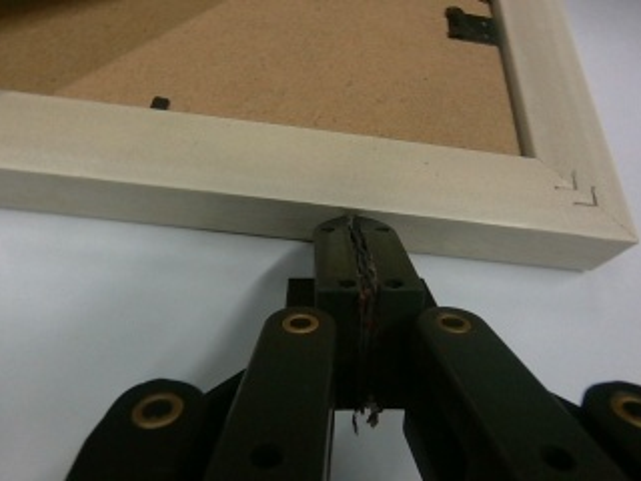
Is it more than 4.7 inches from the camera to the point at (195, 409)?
No.
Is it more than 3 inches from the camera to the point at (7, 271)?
Yes.
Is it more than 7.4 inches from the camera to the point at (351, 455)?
No.
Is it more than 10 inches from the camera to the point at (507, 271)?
No.
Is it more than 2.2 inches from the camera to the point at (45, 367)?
Yes.
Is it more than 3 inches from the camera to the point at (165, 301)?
Yes.
